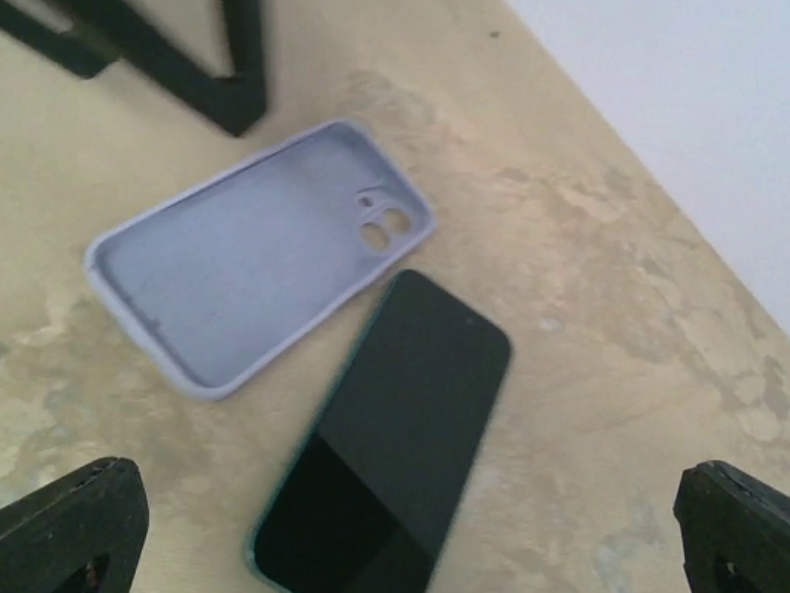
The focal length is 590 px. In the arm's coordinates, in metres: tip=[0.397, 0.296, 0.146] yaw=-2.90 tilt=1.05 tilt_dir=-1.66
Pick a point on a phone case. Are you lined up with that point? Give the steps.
Phone case: at (222, 275)
Where the gripper would land if it went straight down: (213, 554)
Error right in the image ≈ -0.015 m
Error up in the image ≈ 0.104 m
Image right, in the arm's axes = (cos(yaw), sin(yaw)) = (cos(-2.90), sin(-2.90)) = (-0.971, -0.239)
Image up, in the arm's axes = (-sin(yaw), cos(yaw)) = (0.239, -0.971)
Move = error right × image right + error up × image up = -0.015 × (-0.971, -0.239) + 0.104 × (0.239, -0.971) = (0.039, -0.097) m
New position = tip + move = (0.397, 0.296) + (0.039, -0.097) = (0.436, 0.199) m
Length of the move = √(0.039² + (-0.097)²) = 0.105 m
Lined up (within 0.02 m)? 0.105 ≥ 0.02, so no
